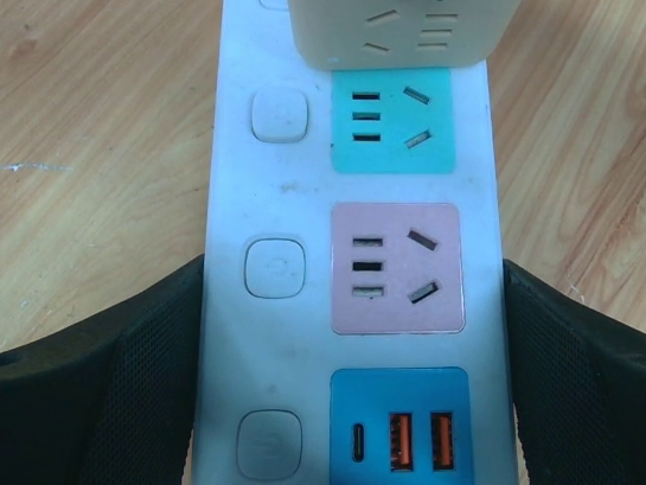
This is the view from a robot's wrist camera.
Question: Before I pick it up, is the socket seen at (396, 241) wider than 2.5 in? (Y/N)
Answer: N

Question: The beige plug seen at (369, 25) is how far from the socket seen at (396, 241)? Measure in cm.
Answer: 5.3

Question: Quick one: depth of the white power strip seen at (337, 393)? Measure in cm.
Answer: 12.0

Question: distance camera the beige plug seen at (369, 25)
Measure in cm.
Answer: 12.1

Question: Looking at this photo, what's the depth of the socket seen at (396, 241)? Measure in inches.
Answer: 5.1

